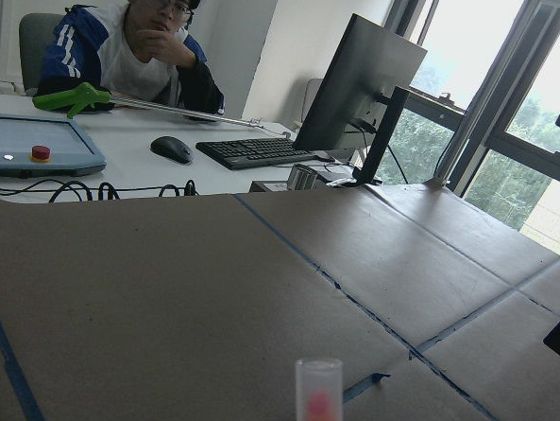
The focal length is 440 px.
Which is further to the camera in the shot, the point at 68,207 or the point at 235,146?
the point at 235,146

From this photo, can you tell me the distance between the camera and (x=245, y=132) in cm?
148.4

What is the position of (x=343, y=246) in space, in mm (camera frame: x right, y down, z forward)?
(107, 61, 742)

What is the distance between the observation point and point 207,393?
1.268 ft

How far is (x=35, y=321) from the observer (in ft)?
1.294

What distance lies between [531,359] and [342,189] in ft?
1.680

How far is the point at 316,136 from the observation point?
105.4 cm

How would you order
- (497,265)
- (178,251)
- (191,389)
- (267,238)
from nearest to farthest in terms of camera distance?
(191,389) < (178,251) < (267,238) < (497,265)

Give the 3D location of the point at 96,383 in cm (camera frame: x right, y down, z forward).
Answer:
(-15.0, 14.1, 36.0)

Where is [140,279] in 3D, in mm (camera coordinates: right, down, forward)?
(-156, 77, 493)

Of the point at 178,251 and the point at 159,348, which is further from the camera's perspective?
the point at 178,251

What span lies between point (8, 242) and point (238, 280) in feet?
0.839

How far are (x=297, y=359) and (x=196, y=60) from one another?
3.610 feet

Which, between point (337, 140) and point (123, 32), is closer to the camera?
point (337, 140)

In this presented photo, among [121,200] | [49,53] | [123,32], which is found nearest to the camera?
[121,200]

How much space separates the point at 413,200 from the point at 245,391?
83.0cm

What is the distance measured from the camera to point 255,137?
1482 millimetres

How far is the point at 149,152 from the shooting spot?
1.069m

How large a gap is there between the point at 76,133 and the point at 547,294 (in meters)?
1.025

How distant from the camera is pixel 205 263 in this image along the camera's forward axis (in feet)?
1.845

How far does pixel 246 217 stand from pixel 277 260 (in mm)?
121

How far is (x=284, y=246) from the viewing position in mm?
674

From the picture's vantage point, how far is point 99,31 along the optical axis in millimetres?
1243
